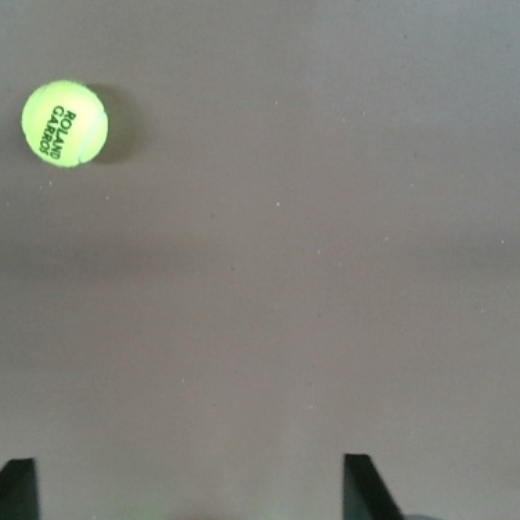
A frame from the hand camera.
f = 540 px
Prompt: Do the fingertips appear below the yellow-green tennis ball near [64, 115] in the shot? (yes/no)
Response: Yes.

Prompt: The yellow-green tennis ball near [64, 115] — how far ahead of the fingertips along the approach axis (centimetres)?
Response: 26.6 centimetres.

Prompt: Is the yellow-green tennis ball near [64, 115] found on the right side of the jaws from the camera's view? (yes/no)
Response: No.

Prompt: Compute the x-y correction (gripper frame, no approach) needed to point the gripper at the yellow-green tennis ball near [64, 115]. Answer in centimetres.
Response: 11.7 centimetres left, 15.8 centimetres up.

